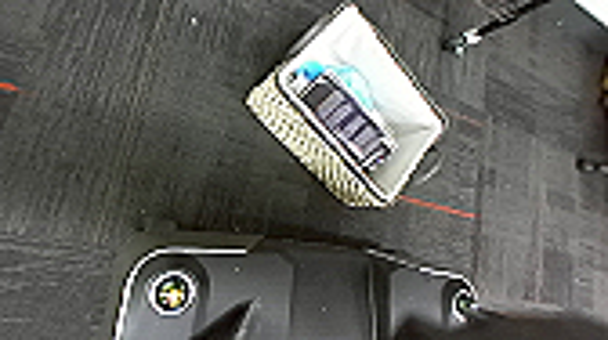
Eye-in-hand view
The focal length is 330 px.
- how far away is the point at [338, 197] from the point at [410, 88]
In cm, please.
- Roughly 32.1 cm.
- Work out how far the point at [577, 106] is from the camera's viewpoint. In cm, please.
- The camera is 142.4 cm from the point at [577, 106].
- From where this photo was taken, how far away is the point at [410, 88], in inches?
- About 30.6 in.
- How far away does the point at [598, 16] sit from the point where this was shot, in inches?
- I'd estimate 53.7 in.
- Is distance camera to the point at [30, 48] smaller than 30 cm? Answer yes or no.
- No.
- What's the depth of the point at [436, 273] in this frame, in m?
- 0.633 m.
